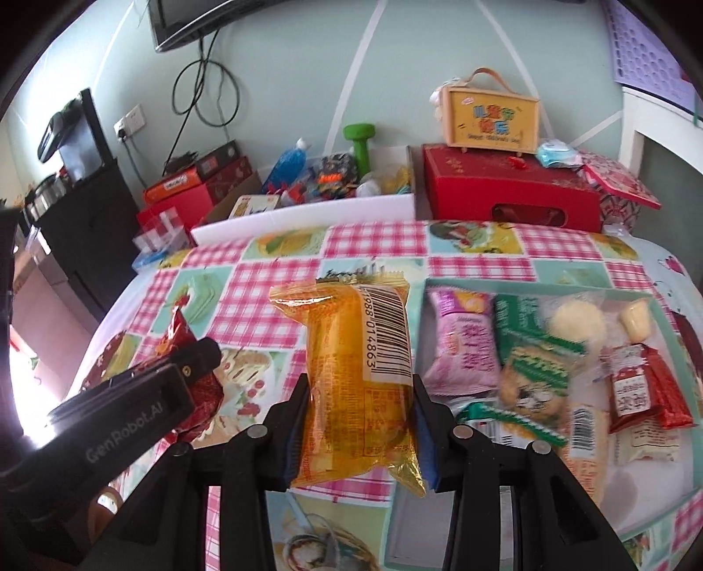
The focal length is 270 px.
Prompt: how far is the pale tray @ (408, 522) from the red packet @ (208, 405) in real life
(Unit: cm) Number only.
Response: 14.5

Prompt: how far away is the pale tray @ (408, 522) from the camera in this shot
(Unit: cm) Number only.
Response: 13.5

Prompt: Compare the depth of the red packet @ (208, 405) and the orange snack packet @ (360, 373); which is closer to the camera?
Response: orange snack packet

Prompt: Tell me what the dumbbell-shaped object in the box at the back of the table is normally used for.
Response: A dumbbell is normally lifted by hand for exercise.

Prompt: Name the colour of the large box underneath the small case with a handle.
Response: The large box is red.

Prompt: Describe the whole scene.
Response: A black gripper holds a wrapped snack in a shiny orange packet above a table with a patterned, checked cloth. A pale tray of assorted packaged snacks is on the right, and a white box of colourful odds and ends sits at the back beside a red box. Behind the table is a pale green wall with white lines and hanging black cables.

